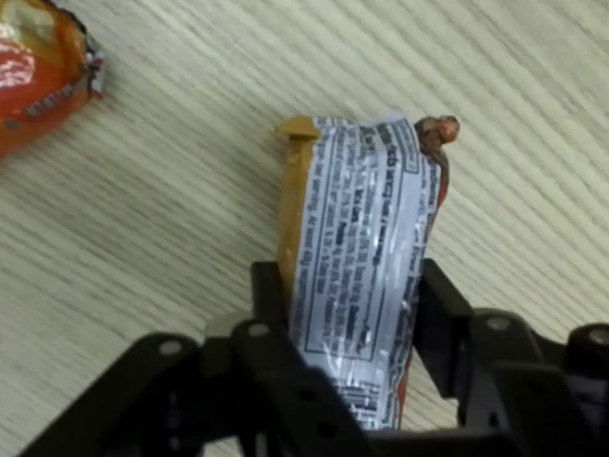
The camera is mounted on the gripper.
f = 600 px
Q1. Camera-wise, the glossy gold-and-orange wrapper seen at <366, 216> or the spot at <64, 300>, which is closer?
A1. the glossy gold-and-orange wrapper seen at <366, 216>

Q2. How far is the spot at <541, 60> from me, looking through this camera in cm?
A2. 21 centimetres

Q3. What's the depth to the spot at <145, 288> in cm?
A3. 19 centimetres

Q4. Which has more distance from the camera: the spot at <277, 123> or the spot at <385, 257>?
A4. the spot at <277, 123>

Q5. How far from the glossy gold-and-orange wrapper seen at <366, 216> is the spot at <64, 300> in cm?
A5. 10 centimetres

